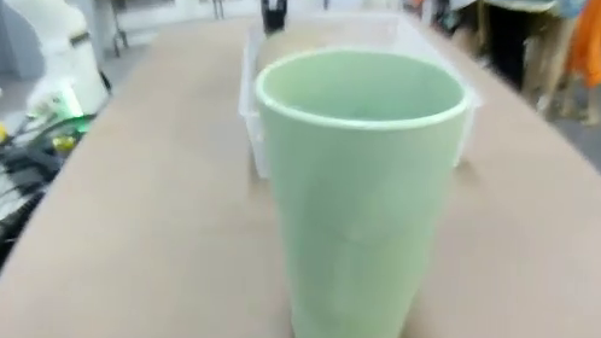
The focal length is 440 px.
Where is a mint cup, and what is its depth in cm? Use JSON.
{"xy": [363, 124], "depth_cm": 13.2}
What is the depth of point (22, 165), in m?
0.75
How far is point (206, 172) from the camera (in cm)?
42.0
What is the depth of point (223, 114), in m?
0.52
